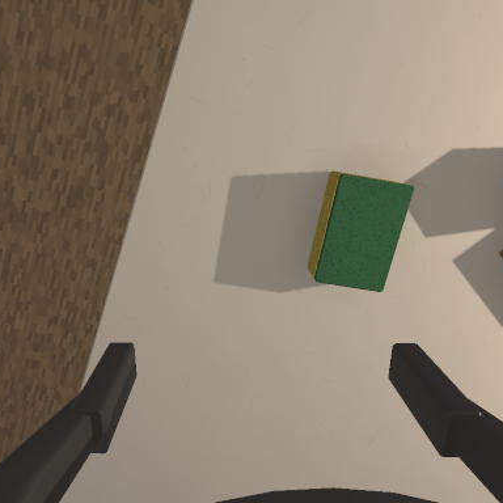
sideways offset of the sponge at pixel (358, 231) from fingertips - Right 111 mm
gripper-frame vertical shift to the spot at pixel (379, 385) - Down 214 mm
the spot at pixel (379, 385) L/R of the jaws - Right
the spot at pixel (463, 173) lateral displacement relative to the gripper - Right 224 mm
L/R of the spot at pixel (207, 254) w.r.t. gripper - Left
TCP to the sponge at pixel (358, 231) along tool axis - 244 mm
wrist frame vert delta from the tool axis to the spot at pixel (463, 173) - Up 33 mm
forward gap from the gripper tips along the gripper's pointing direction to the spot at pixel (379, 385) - 284 mm
